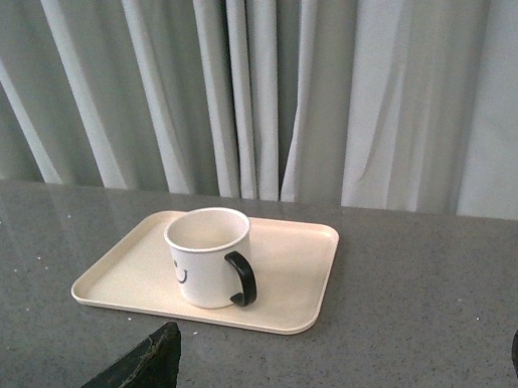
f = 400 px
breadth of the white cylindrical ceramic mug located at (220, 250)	8.3 cm.
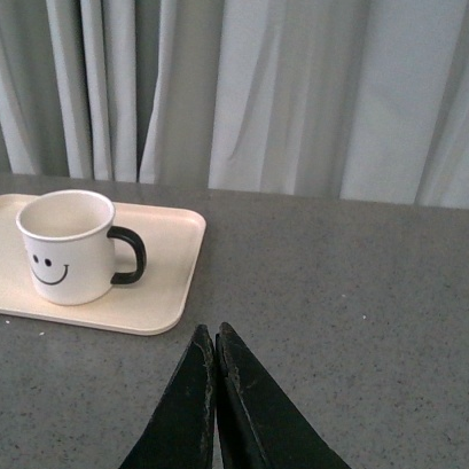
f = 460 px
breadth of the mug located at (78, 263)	9.8 cm.
